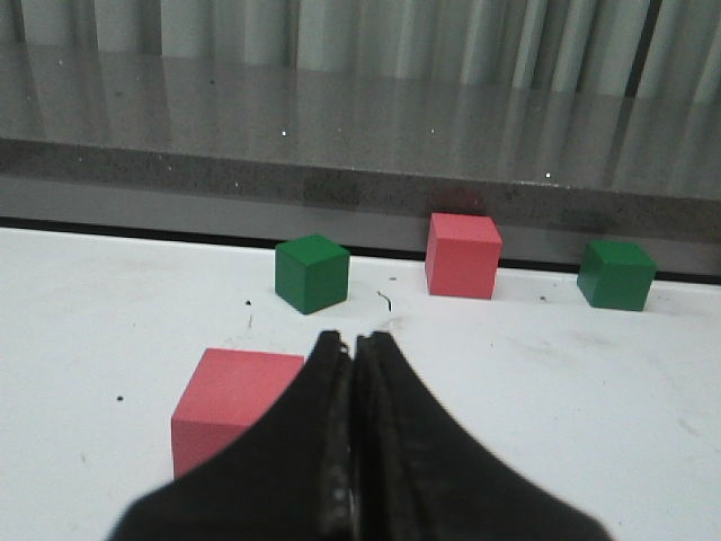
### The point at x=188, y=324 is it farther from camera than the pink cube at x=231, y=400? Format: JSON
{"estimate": true}

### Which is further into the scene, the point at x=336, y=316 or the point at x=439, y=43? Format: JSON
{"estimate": "point at x=439, y=43"}

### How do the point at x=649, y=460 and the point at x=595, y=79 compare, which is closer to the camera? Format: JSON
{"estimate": "point at x=649, y=460"}

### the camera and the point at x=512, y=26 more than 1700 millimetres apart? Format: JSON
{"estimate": false}

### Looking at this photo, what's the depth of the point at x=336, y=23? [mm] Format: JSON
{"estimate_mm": 1077}

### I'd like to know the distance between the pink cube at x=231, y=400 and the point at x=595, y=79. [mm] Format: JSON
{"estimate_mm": 1063}

